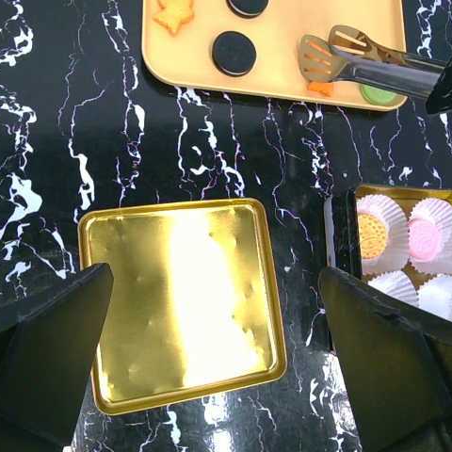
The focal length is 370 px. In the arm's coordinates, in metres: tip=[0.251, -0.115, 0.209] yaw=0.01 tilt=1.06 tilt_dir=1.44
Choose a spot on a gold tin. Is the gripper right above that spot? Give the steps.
Gold tin: at (193, 329)
Going straight down, the gripper lands at: (165, 286)
Offset right in the picture ≈ 0.027 m
Offset up in the picture ≈ -0.039 m
Picture right, in the arm's axes = (cos(yaw), sin(yaw)) = (cos(0.01), sin(0.01)) = (1.000, 0.010)
Picture up, in the arm's axes = (-sin(yaw), cos(yaw)) = (-0.010, 1.000)
Move = offset right × picture right + offset up × picture up = 0.027 × (1.000, 0.010) + (-0.039) × (-0.010, 1.000) = (0.027, -0.039) m
Goal = tip + move = (0.251, -0.115) + (0.027, -0.039) = (0.278, -0.154) m
Length of the move = √(0.027² + (-0.039)²) = 0.047 m
Lined up (within 0.02 m)? 0.047 ≥ 0.02, so no
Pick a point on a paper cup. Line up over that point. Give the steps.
Paper cup: at (450, 297)
Going straight down, the gripper lands at: (165, 286)
Offset right in the picture ≈ 0.301 m
Offset up in the picture ≈ -0.008 m
Picture right, in the arm's axes = (cos(yaw), sin(yaw)) = (cos(0.01), sin(0.01)) = (1.000, 0.010)
Picture up, in the arm's axes = (-sin(yaw), cos(yaw)) = (-0.010, 1.000)
Move = offset right × picture right + offset up × picture up = 0.301 × (1.000, 0.010) + (-0.008) × (-0.010, 1.000) = (0.301, -0.005) m
Goal = tip + move = (0.251, -0.115) + (0.301, -0.005) = (0.552, -0.120) m
Length of the move = √(0.301² + (-0.005)²) = 0.301 m
Lined up already (within 0.02 m)? 0.301 ≥ 0.02, so no
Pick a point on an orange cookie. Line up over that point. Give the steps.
Orange cookie: at (373, 231)
Going straight down, the gripper lands at: (165, 286)
Offset right in the picture ≈ 0.213 m
Offset up in the picture ≈ 0.060 m
Picture right, in the arm's axes = (cos(yaw), sin(yaw)) = (cos(0.01), sin(0.01)) = (1.000, 0.010)
Picture up, in the arm's axes = (-sin(yaw), cos(yaw)) = (-0.010, 1.000)
Move = offset right × picture right + offset up × picture up = 0.213 × (1.000, 0.010) + 0.060 × (-0.010, 1.000) = (0.212, 0.062) m
Goal = tip + move = (0.251, -0.115) + (0.212, 0.062) = (0.463, -0.053) m
Length of the move = √(0.212² + 0.062²) = 0.221 m
Lined up already (within 0.02 m)? 0.221 ≥ 0.02, so no
